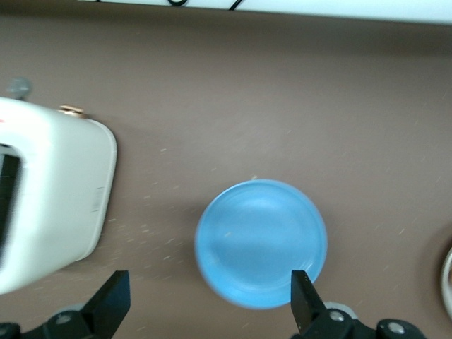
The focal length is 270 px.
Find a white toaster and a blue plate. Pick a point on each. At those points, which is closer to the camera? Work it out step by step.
White toaster: pixel (58, 155), depth ≈ 31.0 cm
Blue plate: pixel (261, 231), depth ≈ 43.7 cm
Depths: 31.0 < 43.7
Closer: white toaster
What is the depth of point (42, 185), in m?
0.298
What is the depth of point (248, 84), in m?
0.445
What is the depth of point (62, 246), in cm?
35.4
